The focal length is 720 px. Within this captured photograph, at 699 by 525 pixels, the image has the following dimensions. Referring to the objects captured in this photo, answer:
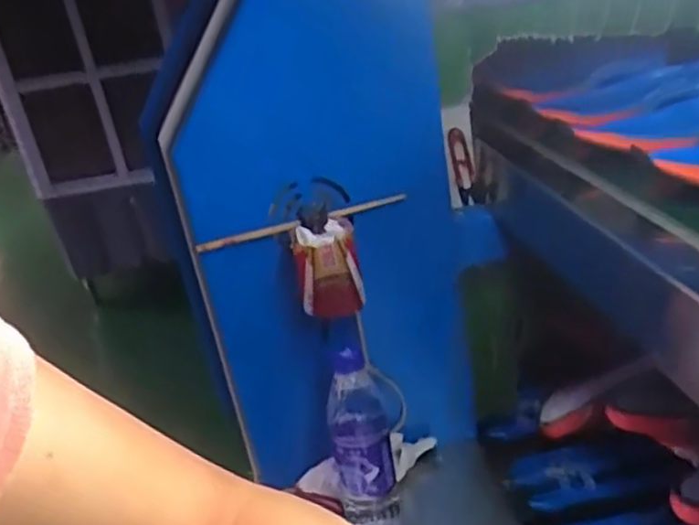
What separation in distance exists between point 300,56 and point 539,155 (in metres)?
0.33

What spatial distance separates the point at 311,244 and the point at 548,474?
430 millimetres

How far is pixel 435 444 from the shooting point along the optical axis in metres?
0.89

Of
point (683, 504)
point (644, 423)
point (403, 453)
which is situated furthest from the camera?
point (403, 453)

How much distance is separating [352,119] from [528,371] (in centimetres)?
41.6

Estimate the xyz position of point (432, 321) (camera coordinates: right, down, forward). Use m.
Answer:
(0.105, 0.074, 0.909)

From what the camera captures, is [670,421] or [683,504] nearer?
[683,504]

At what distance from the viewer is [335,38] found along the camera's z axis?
82.7 centimetres

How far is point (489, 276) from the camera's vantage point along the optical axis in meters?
0.86

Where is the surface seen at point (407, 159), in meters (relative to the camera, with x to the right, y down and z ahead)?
(0.070, -0.123, 0.860)

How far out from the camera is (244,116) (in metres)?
1.00

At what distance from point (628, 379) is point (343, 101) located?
19.77 inches

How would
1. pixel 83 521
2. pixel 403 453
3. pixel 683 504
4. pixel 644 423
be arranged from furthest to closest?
pixel 403 453 > pixel 644 423 > pixel 683 504 > pixel 83 521

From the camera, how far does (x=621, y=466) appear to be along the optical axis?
87.5cm

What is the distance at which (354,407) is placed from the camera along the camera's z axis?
78.5 centimetres

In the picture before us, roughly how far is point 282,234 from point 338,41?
0.24m

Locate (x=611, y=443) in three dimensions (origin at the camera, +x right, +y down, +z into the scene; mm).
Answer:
(330, 227, 895)

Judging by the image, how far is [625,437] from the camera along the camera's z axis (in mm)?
891

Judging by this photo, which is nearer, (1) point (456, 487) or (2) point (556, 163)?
(2) point (556, 163)

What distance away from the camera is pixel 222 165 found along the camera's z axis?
1.07m

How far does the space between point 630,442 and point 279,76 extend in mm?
637

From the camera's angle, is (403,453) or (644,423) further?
(403,453)

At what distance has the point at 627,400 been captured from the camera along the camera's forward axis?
872mm
